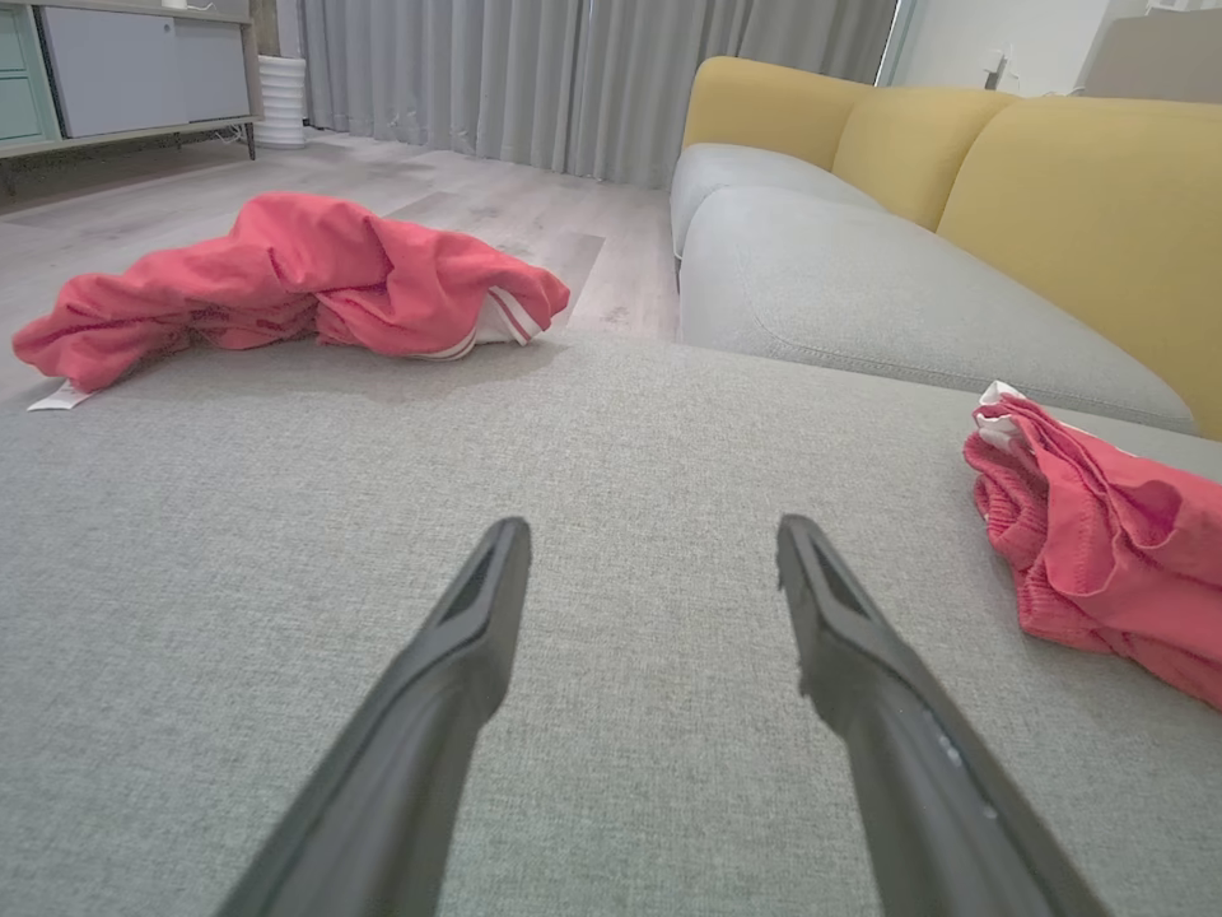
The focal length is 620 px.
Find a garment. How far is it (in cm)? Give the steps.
Pixel: (399, 288)
Edges: (279, 194), (292, 337)
Span in the image = √((292 − 279)² + (337 − 194)²) = 144 px
Real span ≈ 7.8 cm
Distance from the camera = focal length × real span / span in the image = 620 × 7.8 / 144 = 33.6 cm
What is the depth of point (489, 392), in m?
0.34
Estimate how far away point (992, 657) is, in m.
0.23
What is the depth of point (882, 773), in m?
0.07
